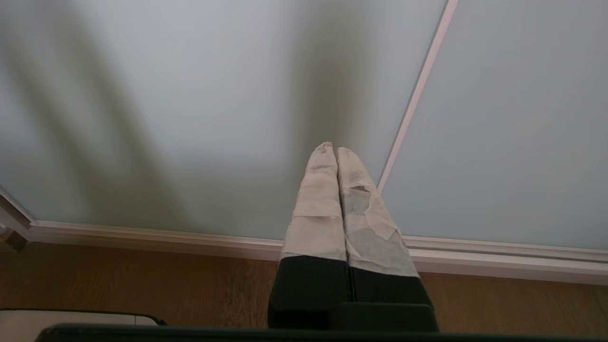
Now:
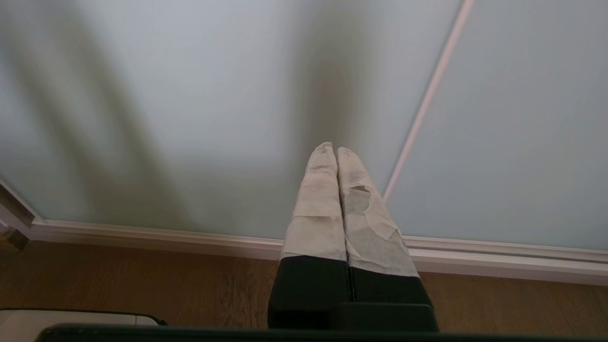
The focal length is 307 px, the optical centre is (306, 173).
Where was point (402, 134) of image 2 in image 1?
[401, 134]
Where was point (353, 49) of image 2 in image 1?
[351, 48]
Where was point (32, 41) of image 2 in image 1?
[27, 41]
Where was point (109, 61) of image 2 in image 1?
[105, 61]
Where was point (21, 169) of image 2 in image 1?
[19, 171]
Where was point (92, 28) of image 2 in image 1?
[88, 29]
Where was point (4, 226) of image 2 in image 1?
[2, 227]
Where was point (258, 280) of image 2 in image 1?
[257, 280]
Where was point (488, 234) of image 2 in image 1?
[487, 234]
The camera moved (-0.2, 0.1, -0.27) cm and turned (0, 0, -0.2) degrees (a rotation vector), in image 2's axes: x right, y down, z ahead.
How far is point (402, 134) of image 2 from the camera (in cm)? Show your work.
Same point in image 1: (401, 134)
Lens distortion: small
Corrected for the turn = (401, 134) rotated by (0, 0, 0.2) degrees = (401, 134)
Disparity in x = 401 - 402 = -1 px, too small to triangulate
Depth: about 51.8 cm
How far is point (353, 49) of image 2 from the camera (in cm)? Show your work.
Same point in image 1: (351, 48)
Lens distortion: small
Corrected for the turn = (351, 48) rotated by (0, 0, 0.2) degrees = (351, 48)
Disparity in x = 351 - 353 = -2 px, too small to triangulate
Depth: about 40.4 cm
